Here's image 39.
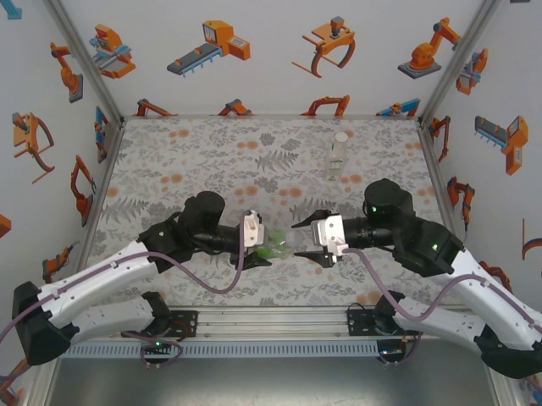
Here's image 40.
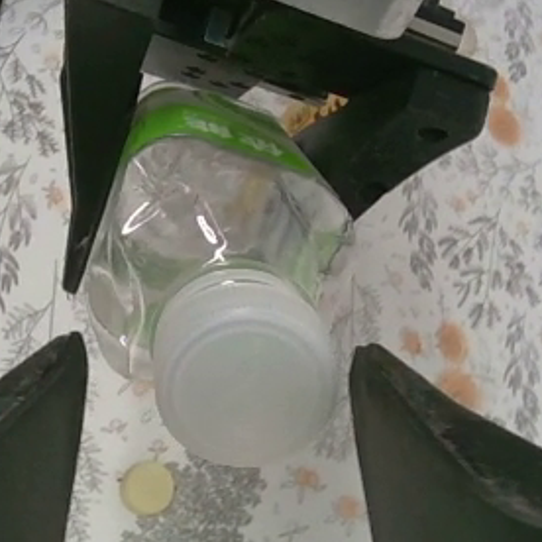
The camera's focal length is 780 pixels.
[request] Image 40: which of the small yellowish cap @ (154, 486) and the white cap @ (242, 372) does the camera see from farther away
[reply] The small yellowish cap
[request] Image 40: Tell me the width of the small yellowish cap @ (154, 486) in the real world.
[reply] Around 31 mm
